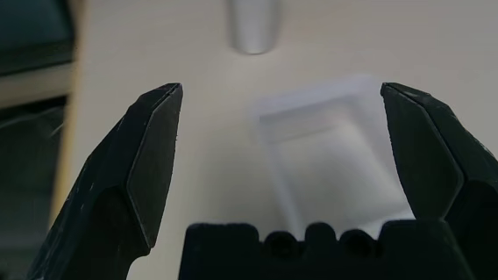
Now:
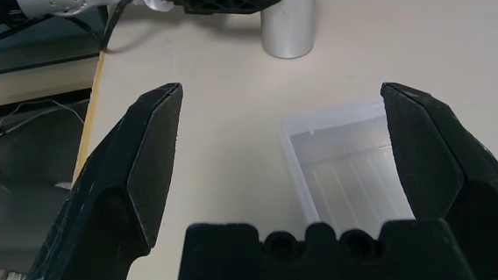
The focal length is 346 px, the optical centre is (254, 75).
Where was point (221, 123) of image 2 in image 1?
[196, 112]
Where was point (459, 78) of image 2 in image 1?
[402, 65]
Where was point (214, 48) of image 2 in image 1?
[186, 47]
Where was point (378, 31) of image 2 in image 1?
[334, 27]
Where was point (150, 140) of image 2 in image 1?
on the gripper
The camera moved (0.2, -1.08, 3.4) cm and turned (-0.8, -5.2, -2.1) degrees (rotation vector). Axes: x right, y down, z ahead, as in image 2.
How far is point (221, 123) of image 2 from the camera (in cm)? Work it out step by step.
In image 1: (196, 112)
Lens distortion: small
Without the rotation = (196, 112) rotated by (0.8, 5.2, 2.1) degrees = (227, 105)
Shift in y = 105 - 123 = -18 px
Pixels from centre = 105 - 75 = 30 px
Depth = (focal length * move down - pixels from centre * move ahead) / shift = (346 * (-1.08) - 30 * 3.4) / (-18) = (-373.68 - 102) / (-18) = -475.68 / (-18) = 26.4 cm
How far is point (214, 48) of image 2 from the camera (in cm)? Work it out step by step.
In image 1: (186, 47)
Lens distortion: small
Without the rotation = (186, 47) rotated by (0.8, 5.2, 2.1) degrees = (219, 41)
Shift in y = 41 - 48 = -7 px, too small to triangulate
Depth by eye ≈ 35.5 cm
